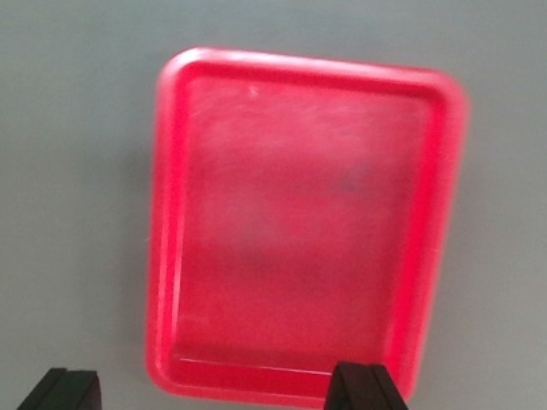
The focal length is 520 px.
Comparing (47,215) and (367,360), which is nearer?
(47,215)

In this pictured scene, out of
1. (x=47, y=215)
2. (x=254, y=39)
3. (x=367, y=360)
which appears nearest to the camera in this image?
(x=254, y=39)

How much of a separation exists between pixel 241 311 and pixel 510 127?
12.14 inches

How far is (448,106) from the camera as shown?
1.497 ft

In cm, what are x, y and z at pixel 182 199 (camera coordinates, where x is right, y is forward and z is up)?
(-8.7, 49.2, 0.5)

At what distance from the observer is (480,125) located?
0.485 metres

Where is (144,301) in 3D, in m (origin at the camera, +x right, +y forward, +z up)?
(-0.131, 0.521, -0.098)

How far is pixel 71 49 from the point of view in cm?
46.4

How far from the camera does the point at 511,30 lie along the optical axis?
0.466 meters

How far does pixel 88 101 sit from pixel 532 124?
0.410m

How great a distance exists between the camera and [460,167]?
493 millimetres

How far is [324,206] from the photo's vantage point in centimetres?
49.9

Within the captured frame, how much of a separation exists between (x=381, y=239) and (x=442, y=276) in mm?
73

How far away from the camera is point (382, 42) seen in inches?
18.40

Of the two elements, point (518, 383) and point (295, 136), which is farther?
point (518, 383)

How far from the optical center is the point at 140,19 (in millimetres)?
459

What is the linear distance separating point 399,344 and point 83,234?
1.084 feet

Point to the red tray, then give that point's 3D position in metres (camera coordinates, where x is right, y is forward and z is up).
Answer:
(301, 222), at (0.027, 0.501, -0.017)
